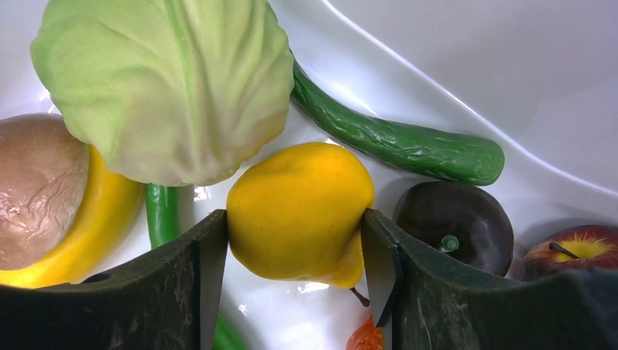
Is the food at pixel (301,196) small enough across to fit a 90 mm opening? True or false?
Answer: True
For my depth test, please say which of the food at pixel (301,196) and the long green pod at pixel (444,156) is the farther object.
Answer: the long green pod
